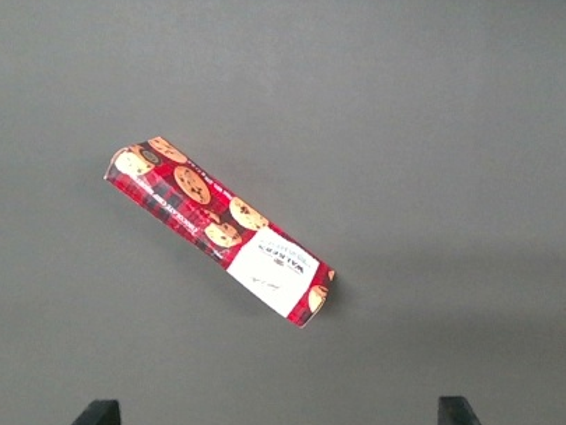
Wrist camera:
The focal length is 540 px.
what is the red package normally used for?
holding cookies
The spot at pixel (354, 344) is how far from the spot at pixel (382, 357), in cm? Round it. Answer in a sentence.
In the real scene, the spot at pixel (382, 357) and the spot at pixel (354, 344) are separated by 4 centimeters, point to point.
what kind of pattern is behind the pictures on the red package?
a red and dark plaid
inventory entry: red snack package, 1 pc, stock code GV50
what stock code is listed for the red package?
the stock code listed is GV50.
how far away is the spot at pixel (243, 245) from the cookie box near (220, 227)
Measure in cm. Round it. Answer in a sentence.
The cookie box near (220, 227) and the spot at pixel (243, 245) sit about 3 centimeters from each other.
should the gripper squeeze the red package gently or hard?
gently
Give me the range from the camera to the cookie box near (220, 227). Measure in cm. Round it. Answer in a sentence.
In camera coordinates, the cookie box near (220, 227) has a depth of 52 centimeters.
